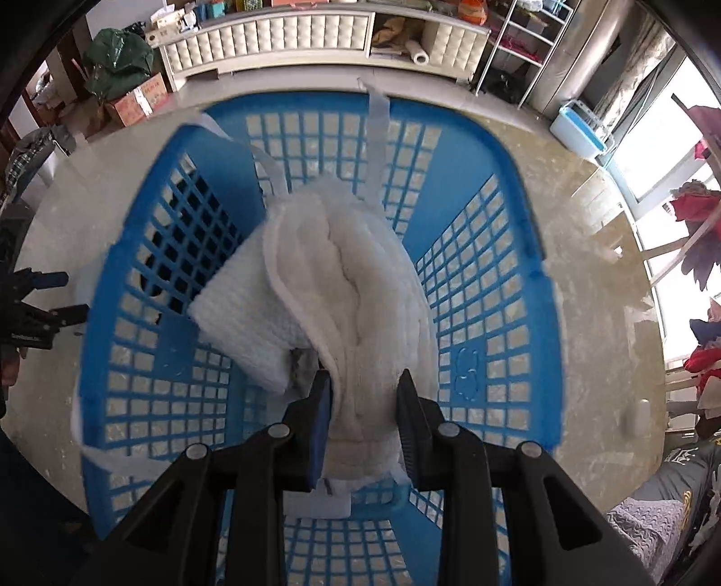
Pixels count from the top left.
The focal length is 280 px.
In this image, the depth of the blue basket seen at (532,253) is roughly 102 millimeters.
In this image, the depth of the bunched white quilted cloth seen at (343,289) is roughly 135 millimeters.
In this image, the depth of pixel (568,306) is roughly 248 millimeters.
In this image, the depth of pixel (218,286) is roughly 129 millimeters.
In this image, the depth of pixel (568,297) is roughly 251 millimeters.
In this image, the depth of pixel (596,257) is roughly 279 millimeters.
